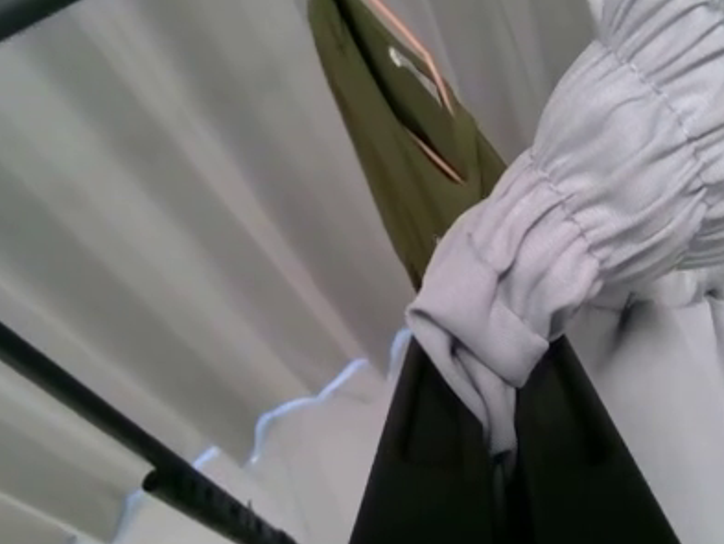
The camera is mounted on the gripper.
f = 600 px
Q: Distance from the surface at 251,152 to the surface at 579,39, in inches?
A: 28.2 inches.
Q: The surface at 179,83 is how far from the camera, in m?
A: 1.052 meters.
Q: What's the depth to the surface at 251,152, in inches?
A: 46.1 inches.
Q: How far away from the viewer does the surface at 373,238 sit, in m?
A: 1.388 meters.
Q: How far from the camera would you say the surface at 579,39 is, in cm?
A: 123.0 centimeters.
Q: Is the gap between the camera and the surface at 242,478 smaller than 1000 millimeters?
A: No.
